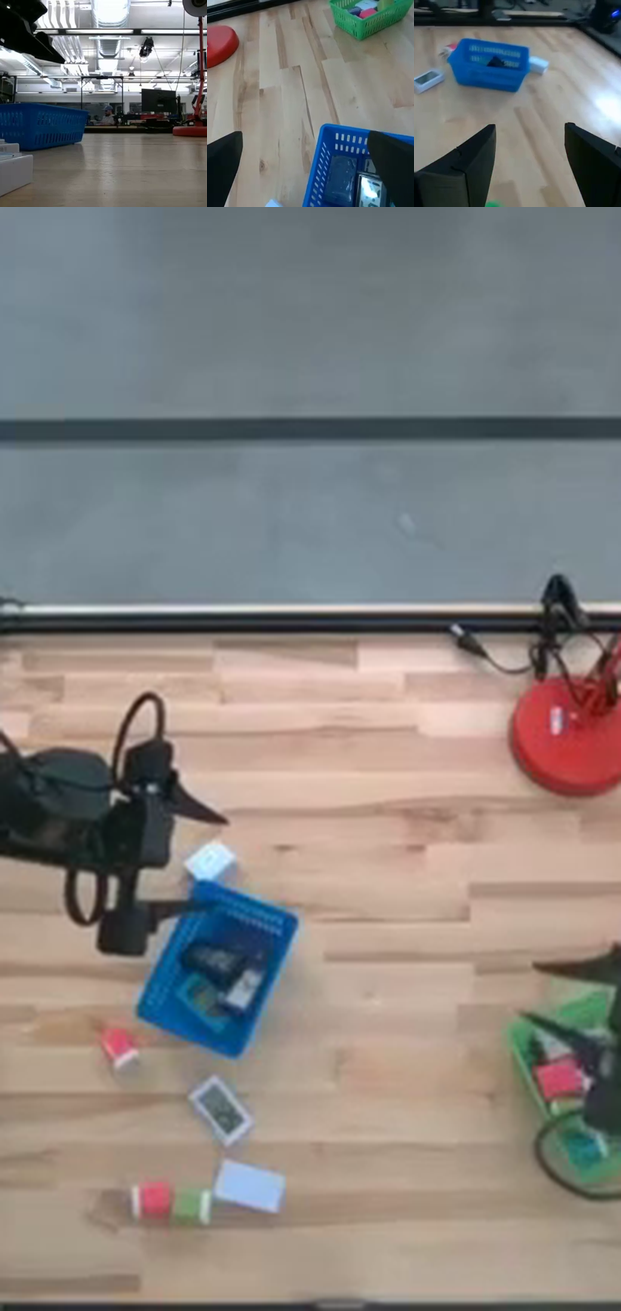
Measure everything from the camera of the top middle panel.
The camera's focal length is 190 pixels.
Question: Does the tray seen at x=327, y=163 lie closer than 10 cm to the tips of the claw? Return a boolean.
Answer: false

